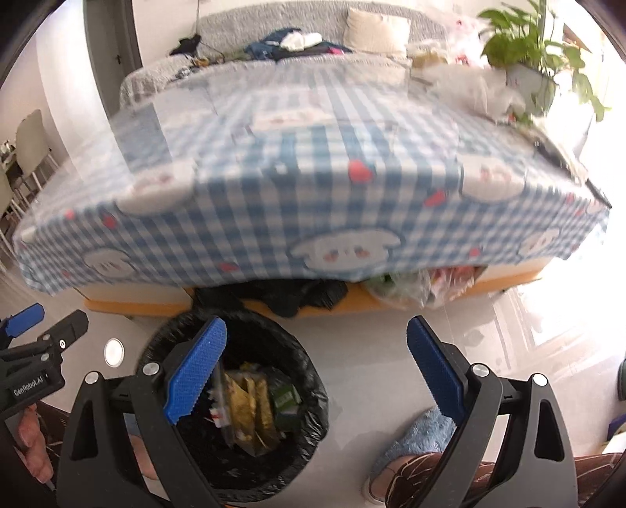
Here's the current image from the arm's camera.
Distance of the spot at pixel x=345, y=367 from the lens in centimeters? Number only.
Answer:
51.2
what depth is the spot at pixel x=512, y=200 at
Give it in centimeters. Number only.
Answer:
20.7
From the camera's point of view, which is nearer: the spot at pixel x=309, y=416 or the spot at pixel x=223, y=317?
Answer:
spot at pixel x=309, y=416
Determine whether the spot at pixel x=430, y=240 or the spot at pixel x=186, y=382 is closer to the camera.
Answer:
spot at pixel x=186, y=382
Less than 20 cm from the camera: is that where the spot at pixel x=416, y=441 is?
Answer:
no
